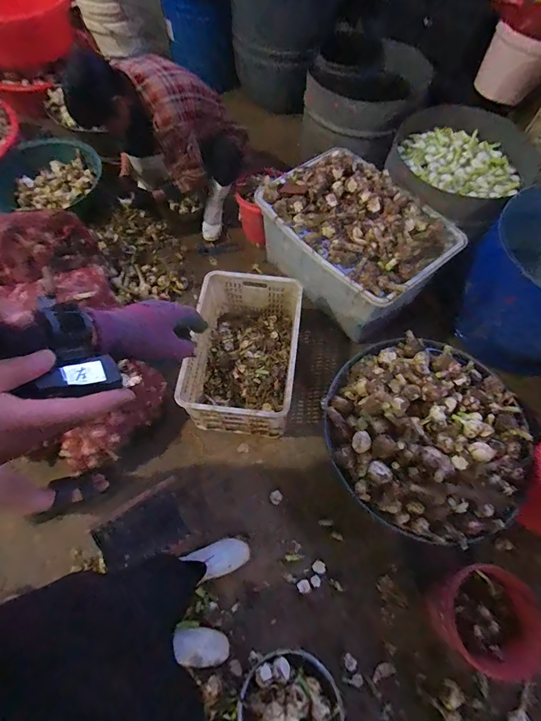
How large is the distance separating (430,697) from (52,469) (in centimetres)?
137.7

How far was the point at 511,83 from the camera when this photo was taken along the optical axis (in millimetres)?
1663

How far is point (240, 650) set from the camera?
1.046 m

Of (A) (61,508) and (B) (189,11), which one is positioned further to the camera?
(B) (189,11)

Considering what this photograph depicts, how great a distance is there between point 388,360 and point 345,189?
2.248 feet

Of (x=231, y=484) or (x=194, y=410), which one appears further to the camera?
(x=231, y=484)

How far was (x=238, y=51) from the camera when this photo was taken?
6.801ft

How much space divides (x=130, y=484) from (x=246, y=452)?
0.425 meters

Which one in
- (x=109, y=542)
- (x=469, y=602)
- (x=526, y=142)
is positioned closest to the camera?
(x=109, y=542)

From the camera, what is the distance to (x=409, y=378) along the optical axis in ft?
3.689

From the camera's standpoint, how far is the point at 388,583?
1.185m

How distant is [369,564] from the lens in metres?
1.253

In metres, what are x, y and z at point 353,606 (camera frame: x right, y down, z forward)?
(0.281, 0.828, 1.195)

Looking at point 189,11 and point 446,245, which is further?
point 189,11

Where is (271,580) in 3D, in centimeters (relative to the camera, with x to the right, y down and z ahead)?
(0.3, 71.2, 114.9)

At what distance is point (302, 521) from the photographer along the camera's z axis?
4.053 ft

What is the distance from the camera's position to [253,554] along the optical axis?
3.869 ft

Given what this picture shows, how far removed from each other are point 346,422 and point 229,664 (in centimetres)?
78.3

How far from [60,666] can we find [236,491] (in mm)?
642

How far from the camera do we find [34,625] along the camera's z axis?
79.4cm

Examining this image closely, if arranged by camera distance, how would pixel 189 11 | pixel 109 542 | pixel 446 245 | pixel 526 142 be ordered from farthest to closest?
pixel 189 11
pixel 526 142
pixel 446 245
pixel 109 542

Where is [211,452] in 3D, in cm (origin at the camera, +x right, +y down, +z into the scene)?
(-22.2, 34.8, 133.7)

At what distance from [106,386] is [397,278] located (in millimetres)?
1111
